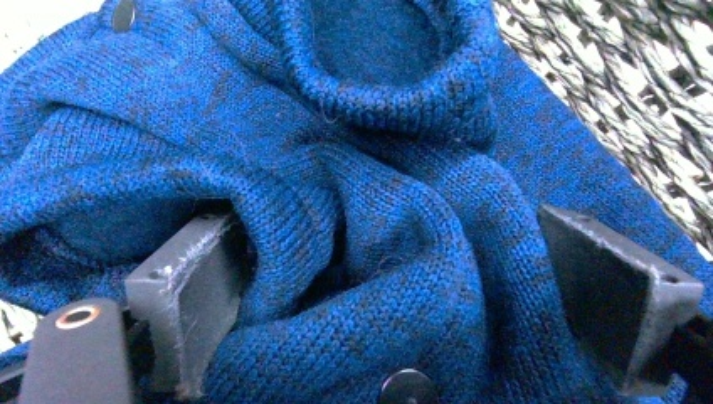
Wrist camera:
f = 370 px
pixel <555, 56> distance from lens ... 14.6 centimeters
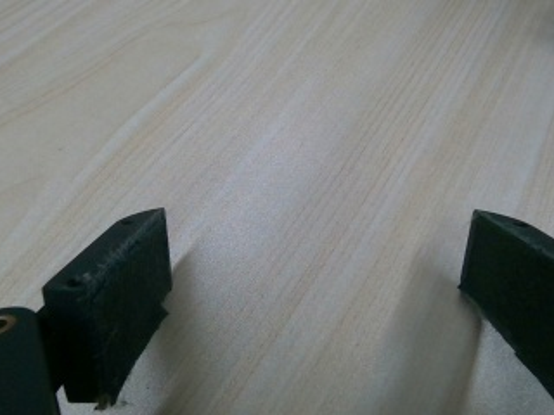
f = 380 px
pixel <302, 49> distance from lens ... 15.1 centimeters
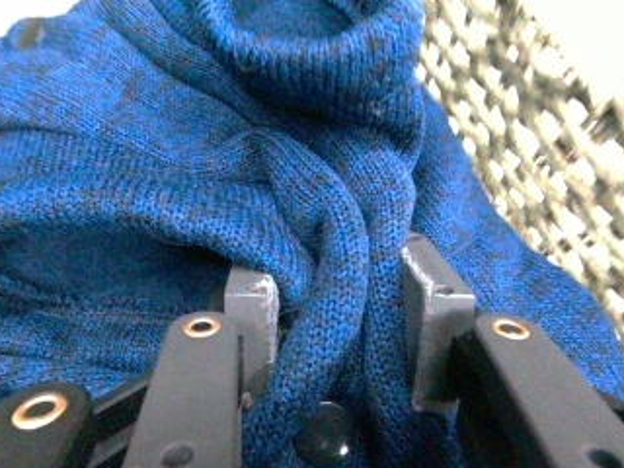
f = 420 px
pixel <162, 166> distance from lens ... 9.0 centimeters
